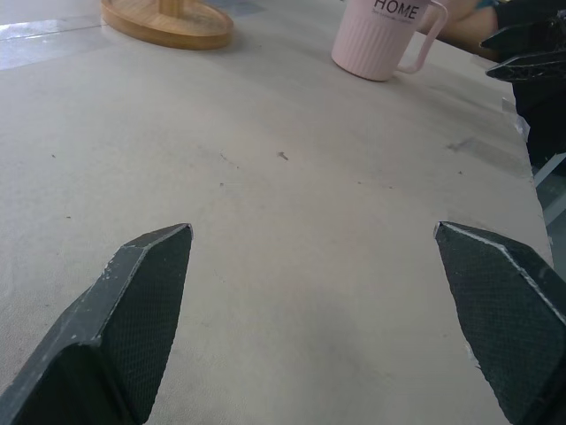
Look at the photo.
- Tell which is farther away: the mug seen at 385,41 or the spot at 310,385.
= mug seen at 385,41
- Compared with the spot at 169,287, is the spot at 542,303 closer to the camera? Return a boolean.
= true
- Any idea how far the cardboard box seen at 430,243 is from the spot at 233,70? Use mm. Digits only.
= not in frame
- Straight-line distance, the spot at 80,256 to the spot at 57,295? Use mm. Digits only.
= 19
